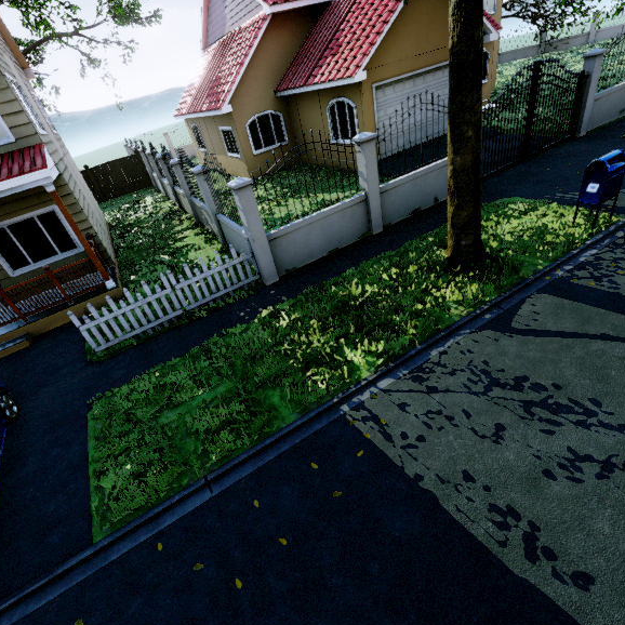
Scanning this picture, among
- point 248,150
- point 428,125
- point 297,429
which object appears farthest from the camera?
point 248,150

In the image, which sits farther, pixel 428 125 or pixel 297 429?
pixel 428 125

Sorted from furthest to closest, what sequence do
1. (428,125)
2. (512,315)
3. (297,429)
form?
1. (428,125)
2. (512,315)
3. (297,429)

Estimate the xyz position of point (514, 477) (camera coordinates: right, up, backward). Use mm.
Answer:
(2245, -1848, -3924)

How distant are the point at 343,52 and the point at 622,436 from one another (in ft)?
47.1

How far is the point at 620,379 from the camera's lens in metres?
4.68

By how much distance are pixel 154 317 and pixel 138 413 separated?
2.59 meters

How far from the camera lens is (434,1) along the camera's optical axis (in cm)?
1245

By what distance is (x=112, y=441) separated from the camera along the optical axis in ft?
17.7

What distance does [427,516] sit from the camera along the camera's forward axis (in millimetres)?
3760

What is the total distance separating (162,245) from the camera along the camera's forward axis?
12.2m

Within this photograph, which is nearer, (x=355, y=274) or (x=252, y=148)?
(x=355, y=274)

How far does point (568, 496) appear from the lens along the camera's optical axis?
3.67 m

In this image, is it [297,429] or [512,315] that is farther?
[512,315]

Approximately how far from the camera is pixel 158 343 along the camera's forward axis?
738cm

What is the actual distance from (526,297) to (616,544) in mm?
4104

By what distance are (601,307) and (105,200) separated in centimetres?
2502

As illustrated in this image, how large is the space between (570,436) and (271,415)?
12.5ft

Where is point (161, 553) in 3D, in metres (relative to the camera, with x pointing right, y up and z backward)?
(-1.78, -2.84, -3.97)

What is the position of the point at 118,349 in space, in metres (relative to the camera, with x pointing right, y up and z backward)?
(-4.31, -0.83, -7.49)

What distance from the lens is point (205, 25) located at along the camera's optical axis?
21.0 metres

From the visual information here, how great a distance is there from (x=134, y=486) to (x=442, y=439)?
4.20 meters

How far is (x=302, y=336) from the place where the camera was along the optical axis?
261 inches
